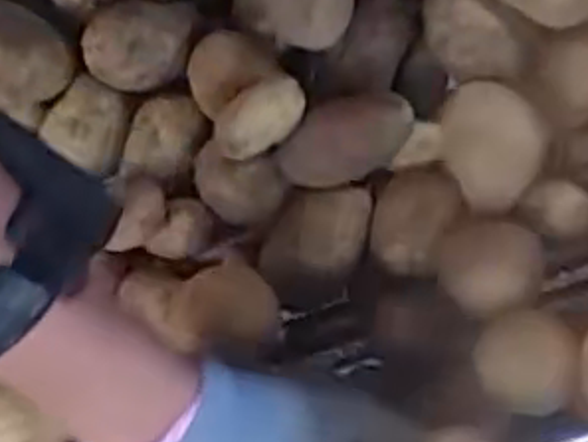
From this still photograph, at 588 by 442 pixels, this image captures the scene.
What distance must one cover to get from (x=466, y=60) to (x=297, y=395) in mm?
166

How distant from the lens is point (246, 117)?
1.579 feet

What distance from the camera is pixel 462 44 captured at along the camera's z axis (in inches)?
19.25

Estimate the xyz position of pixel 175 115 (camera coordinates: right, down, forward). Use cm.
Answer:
(-5.6, -4.9, 51.7)

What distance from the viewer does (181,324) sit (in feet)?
1.575

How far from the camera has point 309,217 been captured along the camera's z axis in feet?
1.636

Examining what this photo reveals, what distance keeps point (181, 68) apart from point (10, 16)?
0.270 feet

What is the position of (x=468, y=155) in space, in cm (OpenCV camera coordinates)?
(7.4, -2.8, 47.6)

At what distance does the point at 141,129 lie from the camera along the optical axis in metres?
0.522

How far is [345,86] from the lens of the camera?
0.519 m

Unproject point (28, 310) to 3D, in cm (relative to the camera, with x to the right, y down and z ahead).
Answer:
(-9.1, 3.0, 37.5)

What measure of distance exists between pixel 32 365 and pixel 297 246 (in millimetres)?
144

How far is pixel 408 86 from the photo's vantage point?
20.36 inches

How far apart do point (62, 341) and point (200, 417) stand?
0.060 metres

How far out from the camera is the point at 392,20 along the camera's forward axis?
52.2 centimetres

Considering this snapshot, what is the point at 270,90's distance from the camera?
48.1 cm

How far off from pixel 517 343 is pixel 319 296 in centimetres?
8.9
